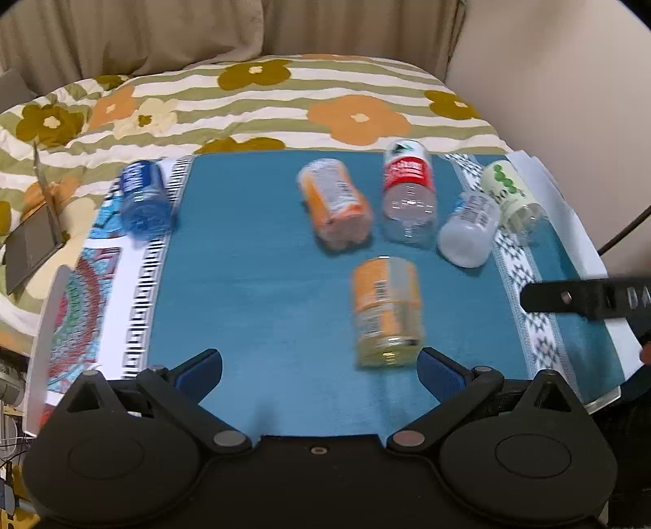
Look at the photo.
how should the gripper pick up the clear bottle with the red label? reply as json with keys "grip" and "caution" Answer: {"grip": "close the fingers gently around its sides", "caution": "don't squeeze hard, the clear body could dent or slip"}
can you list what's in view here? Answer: there are several small bottles or jars on a blue mat with patterned borders, a flowery striped cover behind it, beige curtain-like fabric and a black gripper.
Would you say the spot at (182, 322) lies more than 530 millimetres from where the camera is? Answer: No.
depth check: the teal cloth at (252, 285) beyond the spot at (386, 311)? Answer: Yes.
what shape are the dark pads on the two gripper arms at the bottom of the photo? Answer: they're round, like flat discs.
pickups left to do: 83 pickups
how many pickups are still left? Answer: 83 pickups
